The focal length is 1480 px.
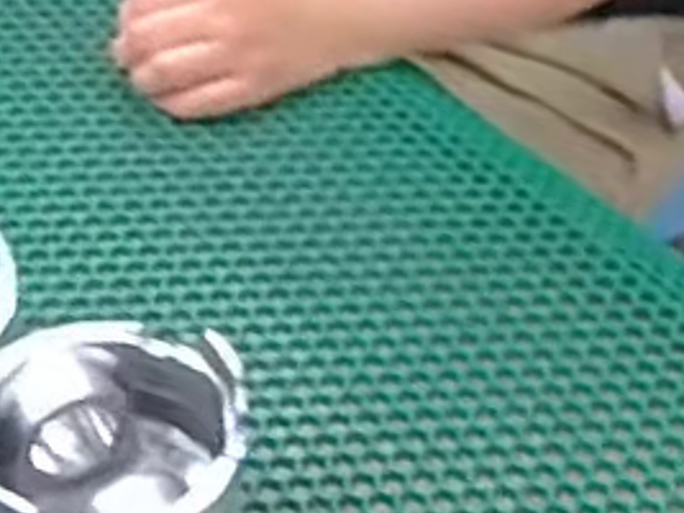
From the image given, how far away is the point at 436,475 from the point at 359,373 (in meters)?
0.059

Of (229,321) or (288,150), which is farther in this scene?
(288,150)

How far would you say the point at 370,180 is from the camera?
2.245 feet

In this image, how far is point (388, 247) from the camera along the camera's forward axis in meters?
0.654

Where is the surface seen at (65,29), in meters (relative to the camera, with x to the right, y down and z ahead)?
(-0.139, -0.113, 0.754)

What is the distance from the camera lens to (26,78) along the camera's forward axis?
0.728 metres

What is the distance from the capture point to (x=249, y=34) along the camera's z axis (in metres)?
0.697

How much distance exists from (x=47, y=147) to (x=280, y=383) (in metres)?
0.178

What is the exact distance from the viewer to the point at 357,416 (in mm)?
584

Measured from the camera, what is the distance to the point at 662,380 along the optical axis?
61.1 cm

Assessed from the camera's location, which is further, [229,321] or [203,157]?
[203,157]

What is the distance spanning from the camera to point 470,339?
0.619m

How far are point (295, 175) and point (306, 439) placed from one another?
153mm

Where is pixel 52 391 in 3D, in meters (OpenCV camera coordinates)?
(-0.097, 0.045, 0.494)

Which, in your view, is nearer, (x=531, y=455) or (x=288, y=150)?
(x=531, y=455)

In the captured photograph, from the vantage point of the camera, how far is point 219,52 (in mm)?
697

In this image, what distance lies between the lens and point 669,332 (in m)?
0.630

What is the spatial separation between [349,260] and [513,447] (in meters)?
0.117

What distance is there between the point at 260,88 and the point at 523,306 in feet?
0.547

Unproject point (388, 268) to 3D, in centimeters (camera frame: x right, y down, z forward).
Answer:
(2.0, 0.5, 64.3)

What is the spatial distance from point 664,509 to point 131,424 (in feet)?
0.671
